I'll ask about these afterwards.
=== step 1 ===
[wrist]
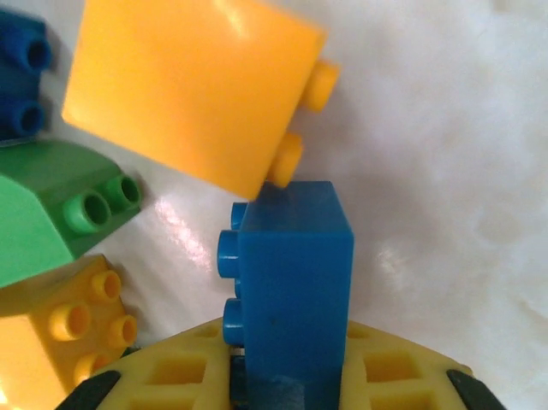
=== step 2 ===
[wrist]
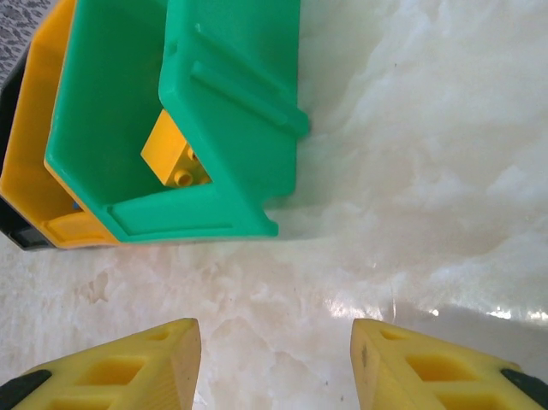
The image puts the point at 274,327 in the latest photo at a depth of sixteen centimetres.
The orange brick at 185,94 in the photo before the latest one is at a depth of six centimetres.
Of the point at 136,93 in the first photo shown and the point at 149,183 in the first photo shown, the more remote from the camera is the point at 149,183 in the first photo shown.
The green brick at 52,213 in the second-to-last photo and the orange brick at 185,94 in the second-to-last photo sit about four centimetres from each other.
